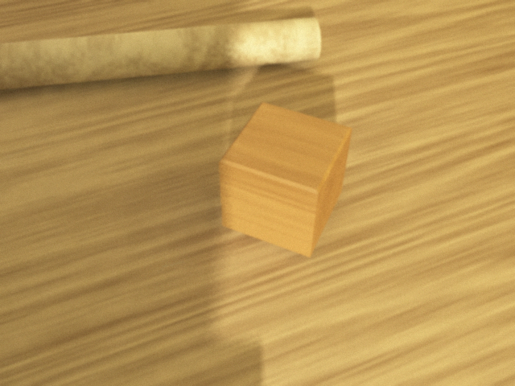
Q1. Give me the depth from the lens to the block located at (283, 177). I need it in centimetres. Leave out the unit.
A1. 22.1

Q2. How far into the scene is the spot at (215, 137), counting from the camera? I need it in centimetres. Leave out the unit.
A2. 30.0

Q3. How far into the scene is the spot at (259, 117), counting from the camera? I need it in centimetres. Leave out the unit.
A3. 24.5

